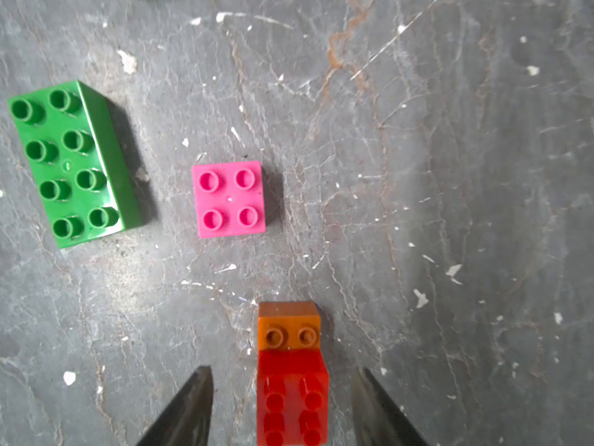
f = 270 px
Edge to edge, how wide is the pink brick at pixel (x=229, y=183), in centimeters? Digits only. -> 3.1
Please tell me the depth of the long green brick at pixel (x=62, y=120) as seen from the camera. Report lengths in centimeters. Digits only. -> 11.7
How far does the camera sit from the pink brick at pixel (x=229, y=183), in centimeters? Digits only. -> 12.5
